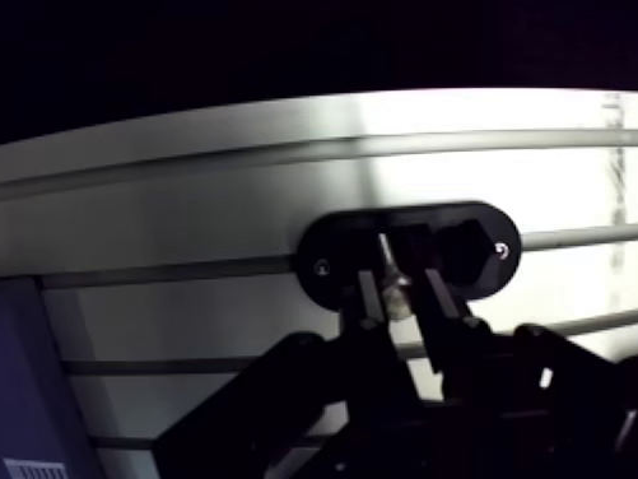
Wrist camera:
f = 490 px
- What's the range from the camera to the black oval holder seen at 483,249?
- about 211 mm
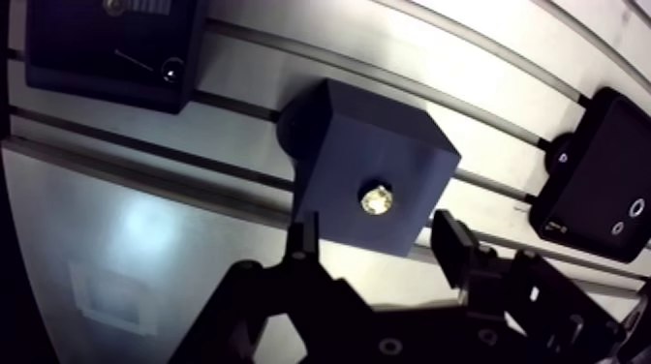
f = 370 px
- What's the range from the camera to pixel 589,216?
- about 294 mm
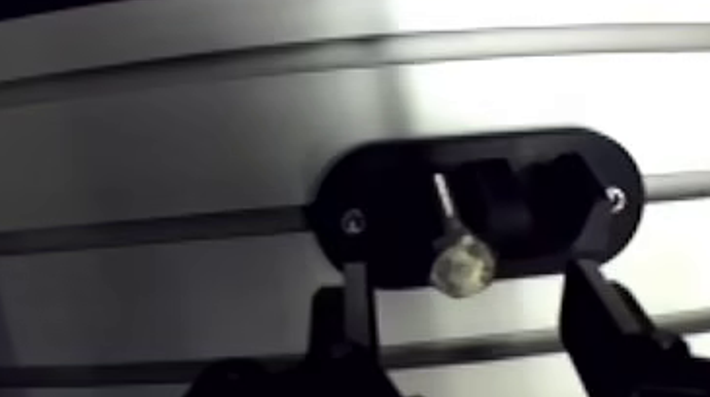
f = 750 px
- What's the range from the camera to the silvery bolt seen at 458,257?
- about 187 mm
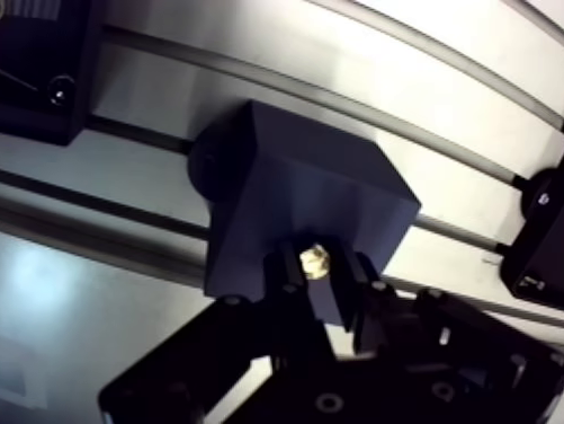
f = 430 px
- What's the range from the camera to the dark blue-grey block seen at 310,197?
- about 168 mm
